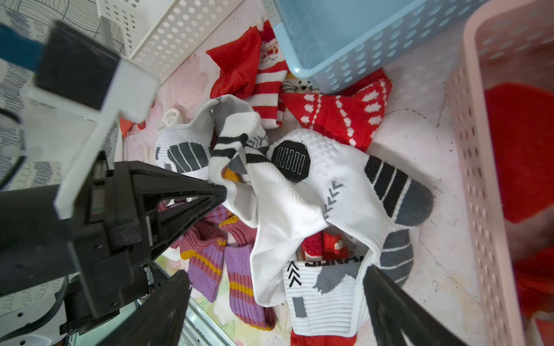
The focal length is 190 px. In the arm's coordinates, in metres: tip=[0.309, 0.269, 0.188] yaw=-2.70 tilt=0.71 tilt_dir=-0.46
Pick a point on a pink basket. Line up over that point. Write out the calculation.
Pink basket: pixel (499, 28)
Going straight down, the gripper lands at: (331, 227)
Offset right in the picture ≈ 0.123 m
Offset up in the picture ≈ 0.145 m
Picture right, in the arm's axes = (cos(yaw), sin(yaw)) = (cos(-2.70), sin(-2.70)) = (-0.904, -0.427)
Picture up, in the arm's axes = (-sin(yaw), cos(yaw)) = (0.427, -0.904)
Move = offset right * picture right + offset up * picture up = 0.123 * (-0.904, -0.427) + 0.145 * (0.427, -0.904) = (-0.049, -0.184) m
New position = tip + move = (0.309, 0.269) + (-0.049, -0.184) = (0.260, 0.085) m
Length of the move = sqrt((-0.049)^2 + (-0.184)^2) = 0.190 m
Lined up already (within 0.02 m)? 0.190 >= 0.02, so no
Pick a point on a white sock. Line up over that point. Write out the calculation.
White sock: pixel (270, 207)
Going straight down, the gripper lands at: (331, 227)
Offset right in the picture ≈ -0.060 m
Offset up in the picture ≈ 0.021 m
Picture right, in the arm's axes = (cos(yaw), sin(yaw)) = (cos(-2.70), sin(-2.70)) = (-0.904, -0.427)
Picture up, in the arm's axes = (-sin(yaw), cos(yaw)) = (0.427, -0.904)
Move = offset right * picture right + offset up * picture up = -0.060 * (-0.904, -0.427) + 0.021 * (0.427, -0.904) = (0.063, 0.007) m
New position = tip + move = (0.309, 0.269) + (0.063, 0.007) = (0.372, 0.276) m
Length of the move = sqrt(0.063^2 + 0.007^2) = 0.063 m
Lined up already (within 0.02 m)? 0.063 >= 0.02, so no
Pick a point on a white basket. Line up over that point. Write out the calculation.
White basket: pixel (166, 28)
Going straight down, the gripper lands at: (331, 227)
Offset right in the picture ≈ -0.249 m
Offset up in the picture ≈ 0.277 m
Picture right, in the arm's axes = (cos(yaw), sin(yaw)) = (cos(-2.70), sin(-2.70)) = (-0.904, -0.427)
Picture up, in the arm's axes = (-sin(yaw), cos(yaw)) = (0.427, -0.904)
Move = offset right * picture right + offset up * picture up = -0.249 * (-0.904, -0.427) + 0.277 * (0.427, -0.904) = (0.343, -0.144) m
New position = tip + move = (0.309, 0.269) + (0.343, -0.144) = (0.652, 0.125) m
Length of the move = sqrt(0.343^2 + (-0.144)^2) = 0.372 m
Lined up already (within 0.02 m)? 0.372 >= 0.02, so no
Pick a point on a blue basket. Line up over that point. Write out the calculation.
Blue basket: pixel (339, 39)
Going straight down, the gripper lands at: (331, 227)
Offset right in the picture ≈ 0.008 m
Offset up in the picture ≈ 0.212 m
Picture right, in the arm's axes = (cos(yaw), sin(yaw)) = (cos(-2.70), sin(-2.70)) = (-0.904, -0.427)
Picture up, in the arm's axes = (-sin(yaw), cos(yaw)) = (0.427, -0.904)
Move = offset right * picture right + offset up * picture up = 0.008 * (-0.904, -0.427) + 0.212 * (0.427, -0.904) = (0.083, -0.195) m
New position = tip + move = (0.309, 0.269) + (0.083, -0.195) = (0.392, 0.074) m
Length of the move = sqrt(0.083^2 + (-0.195)^2) = 0.212 m
Lined up already (within 0.02 m)? 0.212 >= 0.02, so no
